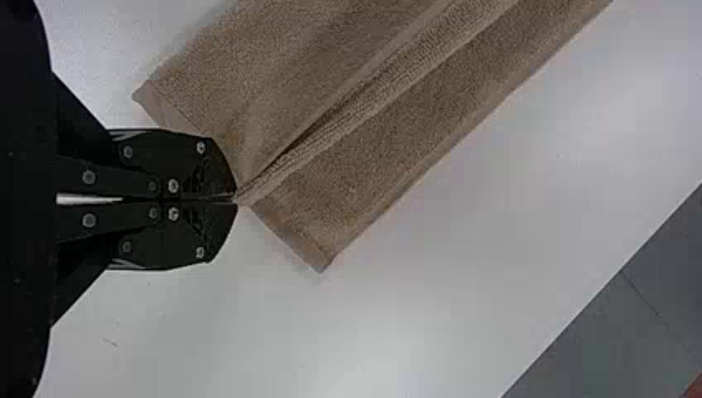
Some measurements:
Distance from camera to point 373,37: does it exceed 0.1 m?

yep

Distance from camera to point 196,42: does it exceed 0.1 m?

yep

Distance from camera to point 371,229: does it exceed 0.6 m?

nope

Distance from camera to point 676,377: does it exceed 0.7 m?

yep

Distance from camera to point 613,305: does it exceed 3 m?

nope

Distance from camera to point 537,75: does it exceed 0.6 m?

nope

